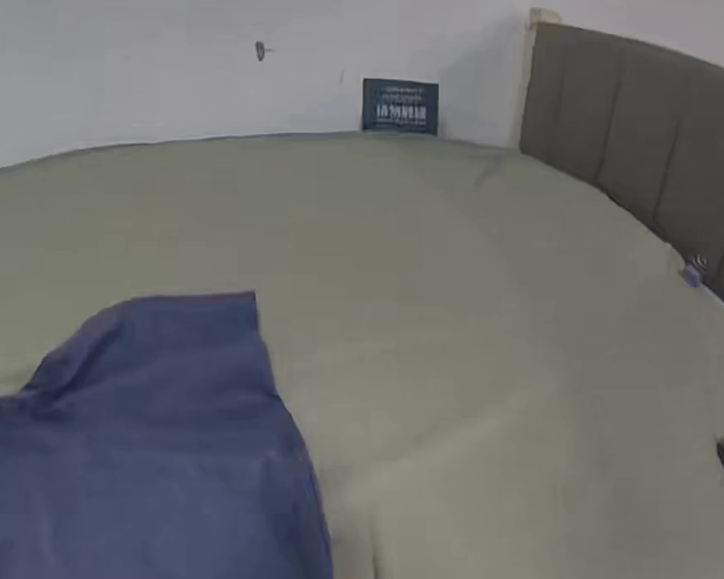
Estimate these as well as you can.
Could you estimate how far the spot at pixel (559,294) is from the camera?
0.474 meters
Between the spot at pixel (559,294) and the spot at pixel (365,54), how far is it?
0.755 meters
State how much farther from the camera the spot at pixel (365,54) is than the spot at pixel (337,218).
0.411 meters
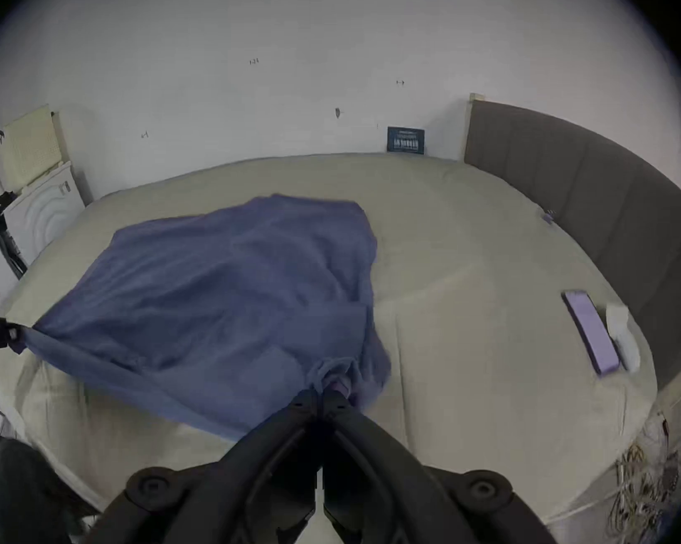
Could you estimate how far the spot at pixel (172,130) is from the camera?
0.815 meters
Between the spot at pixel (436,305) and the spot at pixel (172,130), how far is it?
1.293 meters
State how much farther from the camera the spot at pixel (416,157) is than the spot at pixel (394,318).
0.616 meters
